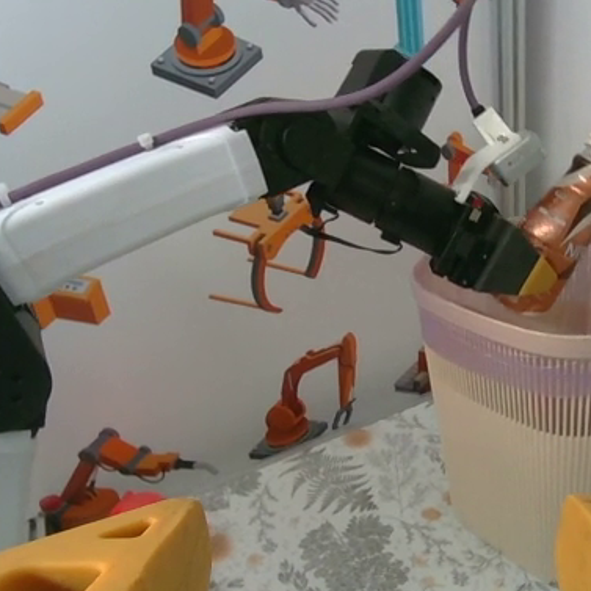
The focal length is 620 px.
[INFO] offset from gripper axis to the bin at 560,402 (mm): right 146, down 222
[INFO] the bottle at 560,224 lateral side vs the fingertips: right
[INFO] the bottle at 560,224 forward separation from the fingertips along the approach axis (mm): 407
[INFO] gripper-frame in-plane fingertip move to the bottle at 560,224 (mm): right 146, down 92
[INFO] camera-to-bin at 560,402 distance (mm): 501
